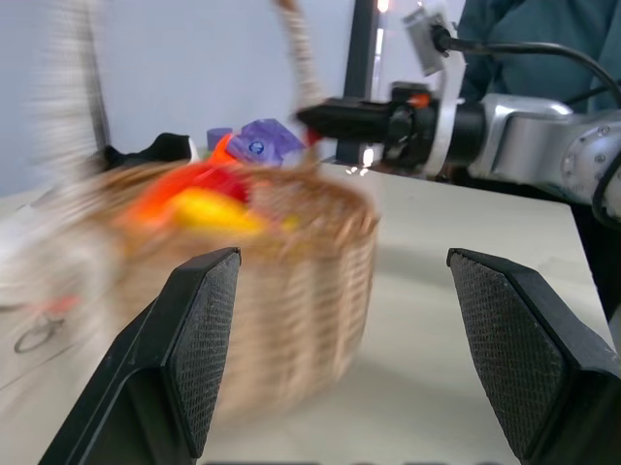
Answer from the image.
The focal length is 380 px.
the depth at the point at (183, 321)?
3 inches

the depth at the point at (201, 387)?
3 inches

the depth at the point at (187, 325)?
3 inches

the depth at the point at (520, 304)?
3 inches

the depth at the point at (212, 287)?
3 inches

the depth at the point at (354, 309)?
8 inches

